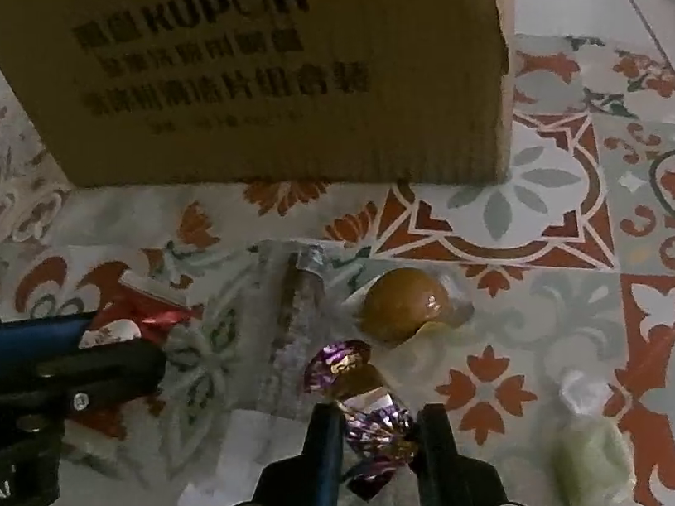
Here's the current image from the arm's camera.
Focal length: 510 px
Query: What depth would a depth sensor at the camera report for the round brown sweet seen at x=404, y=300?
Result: Maybe 15.1 centimetres.
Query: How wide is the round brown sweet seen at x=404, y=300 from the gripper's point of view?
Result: Maybe 2.7 centimetres.
